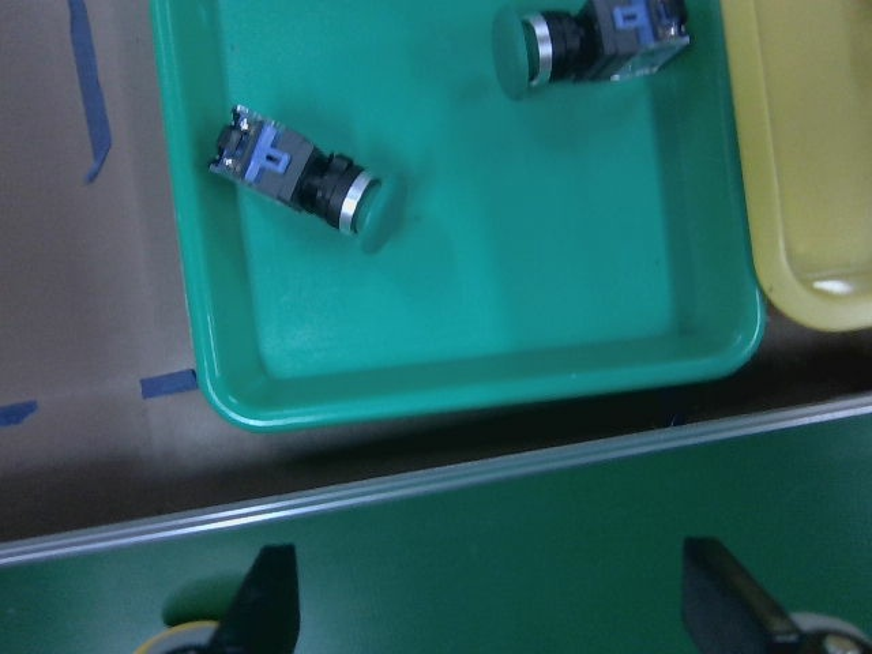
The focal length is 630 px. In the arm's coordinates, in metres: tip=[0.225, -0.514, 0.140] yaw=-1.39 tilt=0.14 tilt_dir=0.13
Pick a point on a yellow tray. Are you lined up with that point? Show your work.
Yellow tray: at (800, 53)
Where the gripper would land: (470, 485)
Gap right in the picture ≈ 0.162 m
Gap up in the picture ≈ 0.187 m
Picture right, in the arm's axes = (cos(yaw), sin(yaw)) = (cos(-1.39), sin(-1.39)) = (0.180, -0.984)
Picture up, in the arm's axes = (-sin(yaw), cos(yaw)) = (0.984, 0.180)
Move = gap right × picture right + gap up × picture up = 0.162 × (0.180, -0.984) + 0.187 × (0.984, 0.180) = (0.213, -0.126) m
Target = tip + move = (0.225, -0.514) + (0.213, -0.126) = (0.438, -0.640) m
Distance to move = √(0.213² + (-0.126)²) = 0.247 m
Lined up (within 0.02 m)? 0.247 ≥ 0.02, so no
